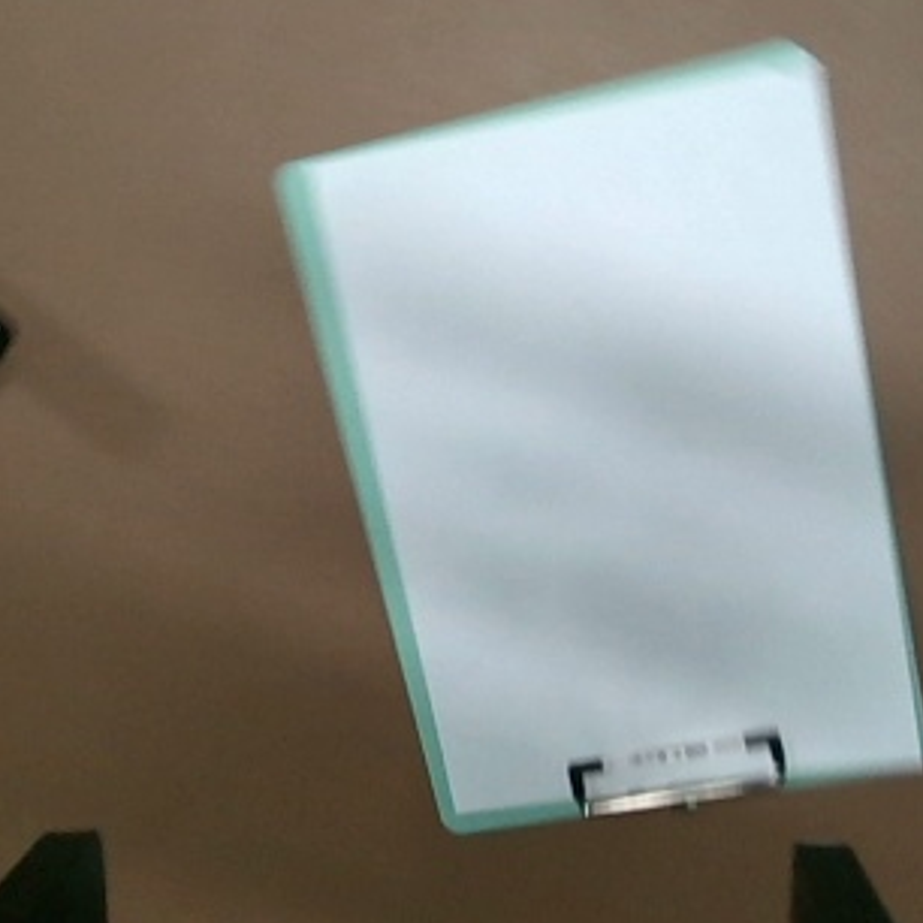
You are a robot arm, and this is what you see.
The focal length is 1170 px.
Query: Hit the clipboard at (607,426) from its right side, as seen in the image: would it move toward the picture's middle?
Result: yes
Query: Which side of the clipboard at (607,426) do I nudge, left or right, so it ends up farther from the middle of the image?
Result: left
